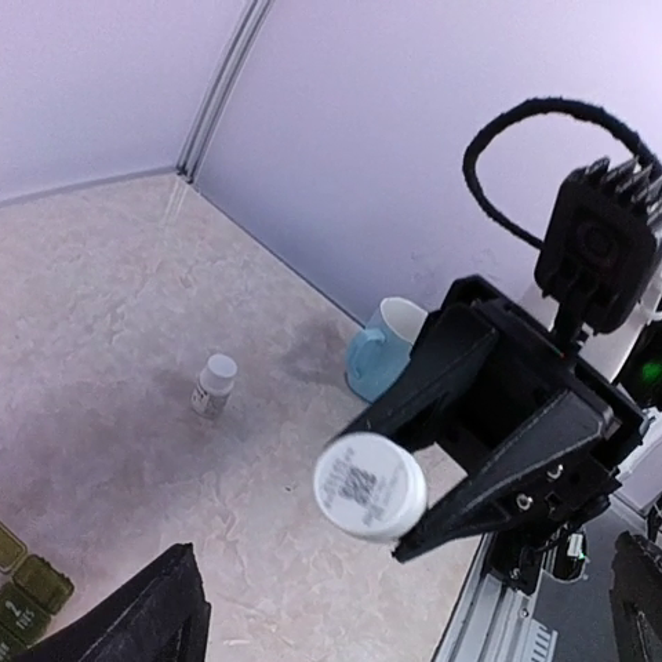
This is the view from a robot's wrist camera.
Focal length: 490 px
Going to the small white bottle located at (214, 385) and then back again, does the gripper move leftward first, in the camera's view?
yes
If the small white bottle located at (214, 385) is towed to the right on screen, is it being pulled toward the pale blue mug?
yes
